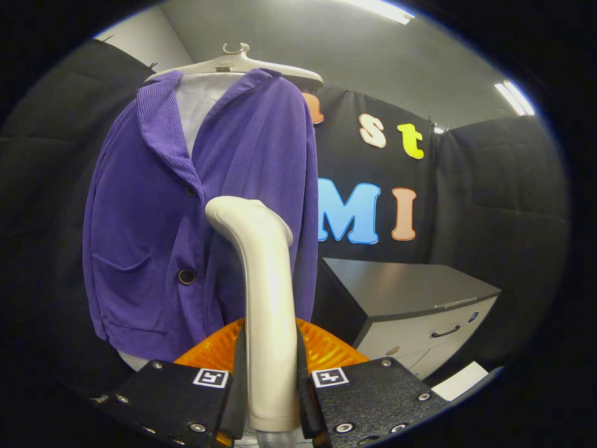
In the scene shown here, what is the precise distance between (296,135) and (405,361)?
51.9cm

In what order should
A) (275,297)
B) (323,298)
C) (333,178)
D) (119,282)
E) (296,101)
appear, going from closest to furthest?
(275,297) < (119,282) < (296,101) < (323,298) < (333,178)

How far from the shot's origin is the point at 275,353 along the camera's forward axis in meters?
0.085

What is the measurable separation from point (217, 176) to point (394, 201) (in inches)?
34.97

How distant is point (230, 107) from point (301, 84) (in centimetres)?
18.3

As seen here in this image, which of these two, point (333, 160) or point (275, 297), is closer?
point (275, 297)

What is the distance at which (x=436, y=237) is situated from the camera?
36.62 inches

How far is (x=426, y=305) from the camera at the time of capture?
10.67 inches

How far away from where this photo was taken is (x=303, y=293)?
0.269 m

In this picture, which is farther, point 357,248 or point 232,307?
point 357,248

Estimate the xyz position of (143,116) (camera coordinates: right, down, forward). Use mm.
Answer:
(-201, -175, 177)

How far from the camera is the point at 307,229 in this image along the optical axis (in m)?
0.281

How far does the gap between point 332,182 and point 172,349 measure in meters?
0.823

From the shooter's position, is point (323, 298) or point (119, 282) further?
point (323, 298)

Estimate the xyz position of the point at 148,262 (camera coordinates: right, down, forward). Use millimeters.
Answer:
(-188, 55, 202)

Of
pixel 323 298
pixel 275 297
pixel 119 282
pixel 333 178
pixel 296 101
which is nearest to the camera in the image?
pixel 275 297

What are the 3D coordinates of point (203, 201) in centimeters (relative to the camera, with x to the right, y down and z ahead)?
(-10.6, -2.9, 20.9)

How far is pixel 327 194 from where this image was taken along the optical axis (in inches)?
32.61

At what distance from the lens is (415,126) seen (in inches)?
38.45

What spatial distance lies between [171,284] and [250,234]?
146 mm

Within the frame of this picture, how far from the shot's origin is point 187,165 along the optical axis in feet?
0.672

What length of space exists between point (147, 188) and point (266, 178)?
155mm

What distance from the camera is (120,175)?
18.6cm
